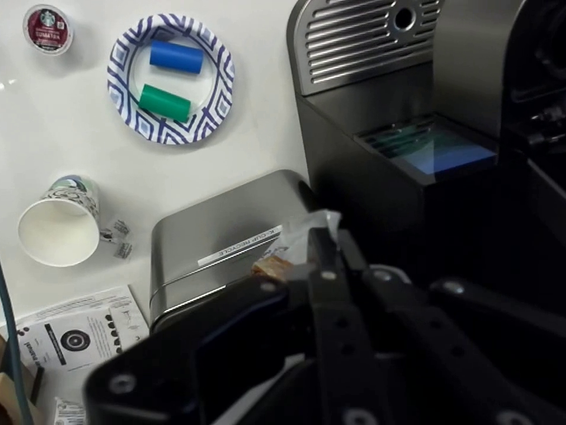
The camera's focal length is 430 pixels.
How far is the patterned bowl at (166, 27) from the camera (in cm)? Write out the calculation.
True span ≈ 14.7 cm
Edges: (108, 79), (233, 79)
Span in the image = 233 - 108 = 125 px
Distance from the camera = focal length × true span / span in the image = 430 × 14.7 / 125 = 50.6 cm
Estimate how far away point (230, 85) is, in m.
0.530
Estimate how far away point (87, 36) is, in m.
0.508
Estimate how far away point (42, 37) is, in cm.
46.1
